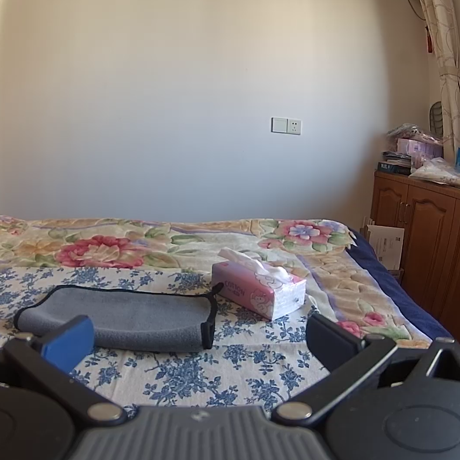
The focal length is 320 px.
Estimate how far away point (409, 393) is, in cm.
5.5
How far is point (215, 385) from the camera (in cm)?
34.3
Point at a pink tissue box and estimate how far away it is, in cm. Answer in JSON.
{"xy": [263, 295], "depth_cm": 49.1}
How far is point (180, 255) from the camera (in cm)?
83.8
